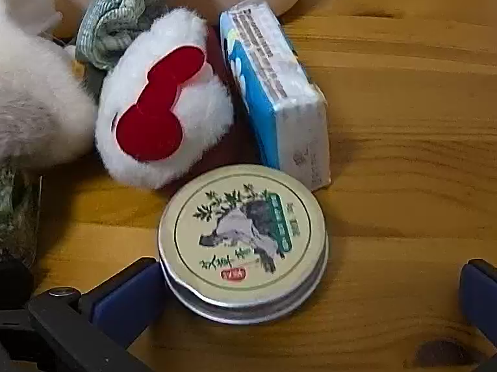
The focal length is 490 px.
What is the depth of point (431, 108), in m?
0.22
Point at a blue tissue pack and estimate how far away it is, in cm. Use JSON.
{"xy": [280, 86], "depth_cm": 15.3}
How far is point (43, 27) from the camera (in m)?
0.19
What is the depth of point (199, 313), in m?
0.14
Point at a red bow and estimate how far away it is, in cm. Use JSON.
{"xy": [163, 105], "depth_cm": 14.0}
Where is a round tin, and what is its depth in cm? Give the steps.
Position in the image: (244, 239)
Edges: (162, 268), (325, 222)
Size in the image = √((325 − 162)² + (268 − 222)²) = 169 px
True size ≈ 4.7 cm
Distance from the camera = focal length × true size ÷ size in the image = 490 × 4.7 ÷ 169 = 13.6 cm
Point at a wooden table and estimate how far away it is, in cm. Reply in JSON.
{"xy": [484, 99], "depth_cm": 22.3}
